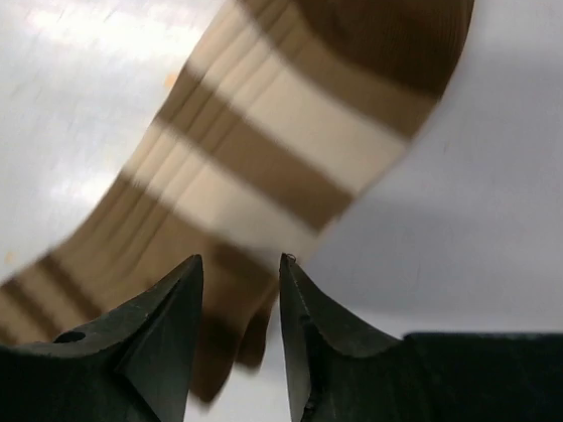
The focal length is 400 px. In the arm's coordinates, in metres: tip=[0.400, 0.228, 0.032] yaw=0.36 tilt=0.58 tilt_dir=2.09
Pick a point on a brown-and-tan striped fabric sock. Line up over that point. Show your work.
Brown-and-tan striped fabric sock: at (311, 81)
Spot straight below the gripper: (244, 254)
Error right in the picture ≈ 0.024 m
Error up in the picture ≈ 0.067 m
Picture right, in the arm's axes = (cos(yaw), sin(yaw)) = (cos(0.36), sin(0.36)) = (0.936, 0.352)
Picture up, in the arm's axes = (-sin(yaw), cos(yaw)) = (-0.352, 0.936)
Move = error right · picture right + error up · picture up = 0.024 · (0.936, 0.352) + 0.067 · (-0.352, 0.936) = (-0.001, 0.071) m
New position = tip + move = (0.400, 0.228) + (-0.001, 0.071) = (0.399, 0.299) m
Length of the move = √((-0.001)² + 0.071²) = 0.071 m
Lined up before the move (within 0.02 m)? 0.071 ≥ 0.02, so no
